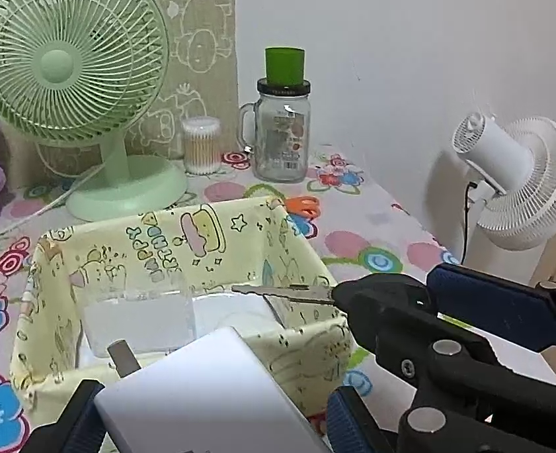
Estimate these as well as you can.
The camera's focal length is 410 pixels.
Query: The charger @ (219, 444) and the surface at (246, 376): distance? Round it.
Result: Measured in 3D, the distance from the charger @ (219, 444) to the surface at (246, 376) is 2 cm.
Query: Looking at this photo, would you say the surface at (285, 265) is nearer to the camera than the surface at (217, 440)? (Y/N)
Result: N
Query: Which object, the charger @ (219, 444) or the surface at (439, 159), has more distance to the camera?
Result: Of the charger @ (219, 444) and the surface at (439, 159), the more distant from the viewpoint is the surface at (439, 159).
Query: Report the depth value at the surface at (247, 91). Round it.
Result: The surface at (247, 91) is at a depth of 64 cm.
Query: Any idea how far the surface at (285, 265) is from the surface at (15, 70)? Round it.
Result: The 3D distance between the surface at (285, 265) and the surface at (15, 70) comes to 32 cm.
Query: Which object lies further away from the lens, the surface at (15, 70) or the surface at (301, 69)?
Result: Comparing the surface at (301, 69) and the surface at (15, 70), the more distant object is the surface at (301, 69).
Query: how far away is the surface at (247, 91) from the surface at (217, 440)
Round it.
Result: The actual distance between the surface at (217, 440) and the surface at (247, 91) is close to 62 cm.
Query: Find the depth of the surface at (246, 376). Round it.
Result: Seen from the camera, the surface at (246, 376) lies at a depth of 10 cm.
